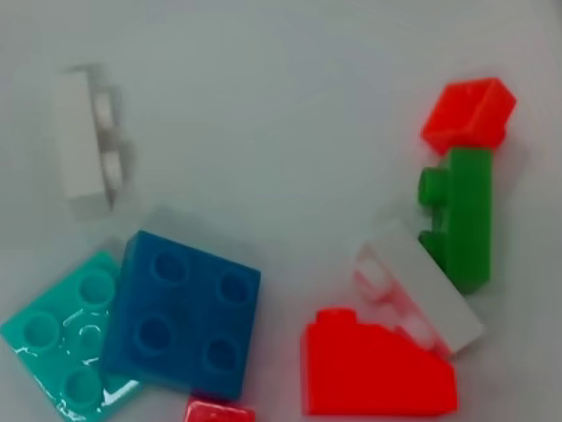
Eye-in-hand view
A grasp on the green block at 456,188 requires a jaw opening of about 13 millimeters.
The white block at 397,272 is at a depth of 193 millimeters.
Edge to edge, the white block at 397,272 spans 13 millimeters.
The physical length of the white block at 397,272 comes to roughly 31 millimeters.
